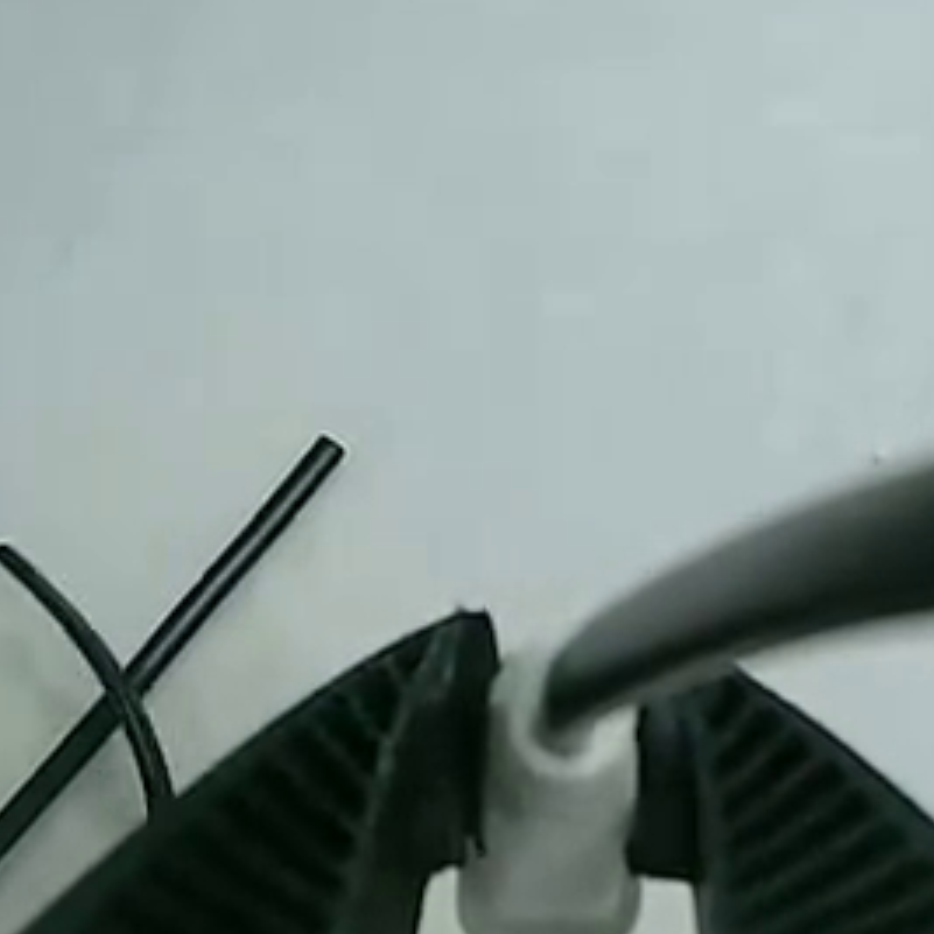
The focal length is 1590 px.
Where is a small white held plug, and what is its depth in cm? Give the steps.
Position in the image: (550, 848)
Edges: (484, 801), (634, 801)
Apparent span = 634 − 484 = 150 px
True span ≈ 1.2 cm
Distance = focal length × true span / apparent span = 1590 × 1.2 / 150 = 12.7 cm
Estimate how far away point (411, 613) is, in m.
0.254
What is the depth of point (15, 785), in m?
0.256
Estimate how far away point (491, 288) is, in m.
0.277
